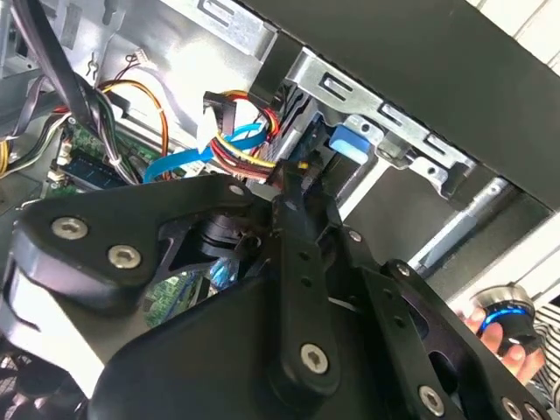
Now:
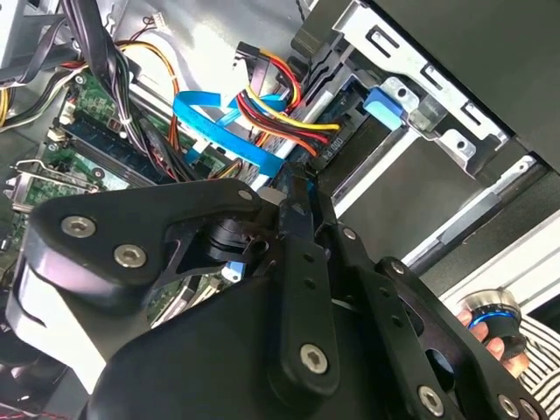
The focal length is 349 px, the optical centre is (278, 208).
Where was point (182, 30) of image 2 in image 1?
[165, 63]
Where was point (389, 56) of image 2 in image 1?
[344, 99]
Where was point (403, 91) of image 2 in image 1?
[366, 126]
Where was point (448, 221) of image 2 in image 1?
[428, 245]
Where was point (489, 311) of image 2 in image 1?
[502, 309]
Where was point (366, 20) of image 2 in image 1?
[316, 68]
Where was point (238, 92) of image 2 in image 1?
[210, 140]
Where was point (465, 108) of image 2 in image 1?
[427, 139]
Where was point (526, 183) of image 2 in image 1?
[500, 205]
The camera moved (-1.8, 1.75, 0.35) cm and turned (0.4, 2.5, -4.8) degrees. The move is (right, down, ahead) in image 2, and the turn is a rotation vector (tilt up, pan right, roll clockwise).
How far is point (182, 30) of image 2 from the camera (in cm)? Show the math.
Match in image 1: (165, 63)
Lens distortion: small
With the camera's turn undone = (165, 63) rotated by (-0.4, -2.5, 4.8) degrees = (161, 54)
Parallax in y = 54 − 30 = 24 px
Pixels from centre = 54 − 208 = -154 px
Depth = (focal length × move down − pixels from centre × move ahead) / parallax = (349 × 1.75 − (-154) × 0.35) / 24 = (610.75 − (-53.9)) / 24 = 664.65 / 24 = 27.7 cm
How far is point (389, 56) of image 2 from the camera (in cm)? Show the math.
Match in image 1: (344, 99)
Lens distortion: small
With the camera's turn undone = (344, 99) rotated by (-0.4, -2.5, 4.8) degrees = (337, 108)
Parallax in x = 337 − 389 = -52 px
Pixels from centre = 337 − 278 = 59 px
Depth = (focal length × move right − pixels from centre × move ahead) / parallax = (349 × (-1.8) − 59 × 0.35) / (-52) = (-628.2 − 20.65) / (-52) = -648.85 / (-52) = 12.5 cm
